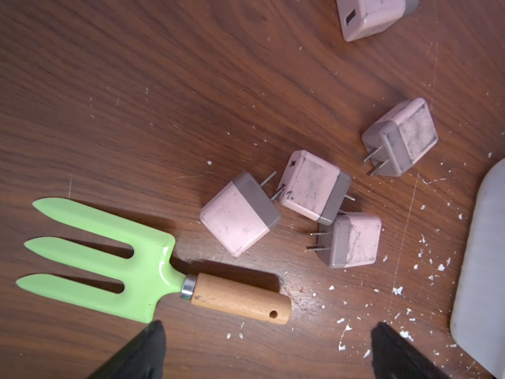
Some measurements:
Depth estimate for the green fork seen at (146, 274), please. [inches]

5.9

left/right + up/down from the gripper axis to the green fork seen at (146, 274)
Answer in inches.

left: 3.3 / down: 0.9

